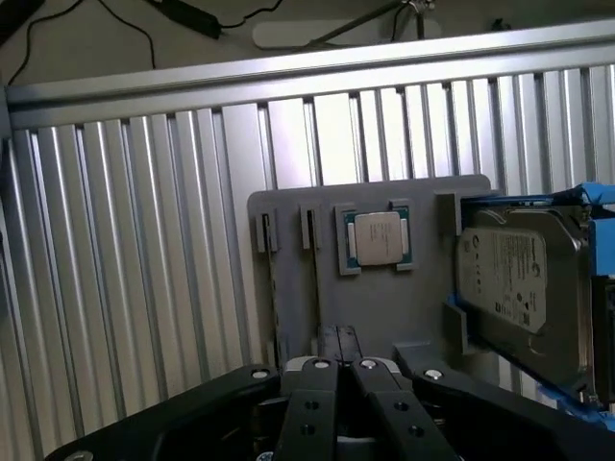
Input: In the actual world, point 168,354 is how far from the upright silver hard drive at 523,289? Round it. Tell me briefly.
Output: Just about 29 cm.
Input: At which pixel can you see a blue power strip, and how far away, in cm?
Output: I can't see the blue power strip here.
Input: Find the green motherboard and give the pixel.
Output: I can't find the green motherboard in this picture.
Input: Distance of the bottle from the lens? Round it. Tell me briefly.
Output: I can't find the bottle in this picture.
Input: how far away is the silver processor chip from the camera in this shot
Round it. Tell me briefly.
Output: It's 31 cm away.
